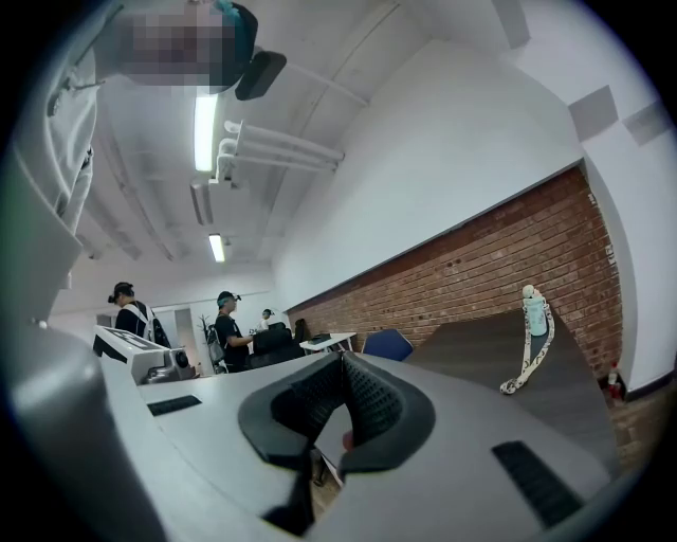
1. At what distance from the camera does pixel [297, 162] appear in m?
1.88 m
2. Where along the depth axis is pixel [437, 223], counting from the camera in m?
1.09 m
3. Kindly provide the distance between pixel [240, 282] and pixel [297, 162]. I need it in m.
3.99 m
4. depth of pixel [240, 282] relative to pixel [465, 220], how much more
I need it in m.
3.50 m
